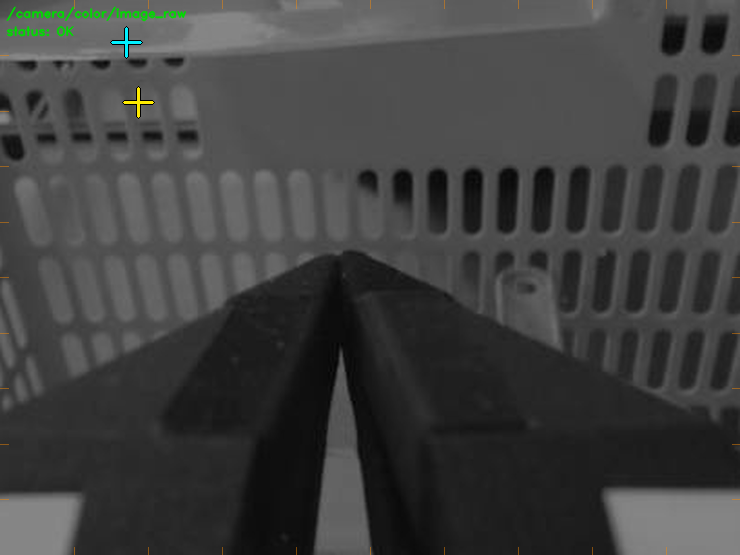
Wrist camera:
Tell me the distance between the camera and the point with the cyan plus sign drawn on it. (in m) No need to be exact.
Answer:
Roughly 0.26 m
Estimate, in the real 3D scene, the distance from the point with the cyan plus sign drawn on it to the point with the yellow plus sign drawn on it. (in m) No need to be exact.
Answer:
Roughly 0.13 m
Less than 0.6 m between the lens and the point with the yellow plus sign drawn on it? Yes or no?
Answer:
Yes
